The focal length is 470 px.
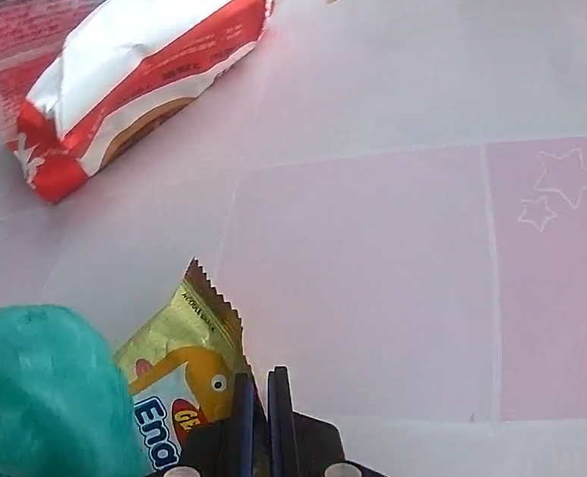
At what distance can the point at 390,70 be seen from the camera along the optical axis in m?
0.196

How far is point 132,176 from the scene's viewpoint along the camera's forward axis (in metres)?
0.223

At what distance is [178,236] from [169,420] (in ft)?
0.285

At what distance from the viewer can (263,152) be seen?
0.643ft

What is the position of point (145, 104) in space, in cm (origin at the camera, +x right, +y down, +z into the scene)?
(-6.9, -6.5, 20.7)

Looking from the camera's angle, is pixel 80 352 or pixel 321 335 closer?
pixel 80 352

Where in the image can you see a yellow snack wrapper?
[184,356]

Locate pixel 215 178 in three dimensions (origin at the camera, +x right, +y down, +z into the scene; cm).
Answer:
(-3.3, -2.6, 19.8)

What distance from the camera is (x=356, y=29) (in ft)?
0.735

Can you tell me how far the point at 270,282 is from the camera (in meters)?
0.158

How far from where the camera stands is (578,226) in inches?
4.95

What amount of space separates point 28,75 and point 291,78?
0.402 feet

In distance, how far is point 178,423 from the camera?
0.117 meters

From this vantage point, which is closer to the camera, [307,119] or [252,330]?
[252,330]

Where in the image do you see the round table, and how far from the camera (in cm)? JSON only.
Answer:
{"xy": [563, 227], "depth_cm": 12.8}

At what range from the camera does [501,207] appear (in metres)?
0.140

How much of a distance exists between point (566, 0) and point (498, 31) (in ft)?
0.164

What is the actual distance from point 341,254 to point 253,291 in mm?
33
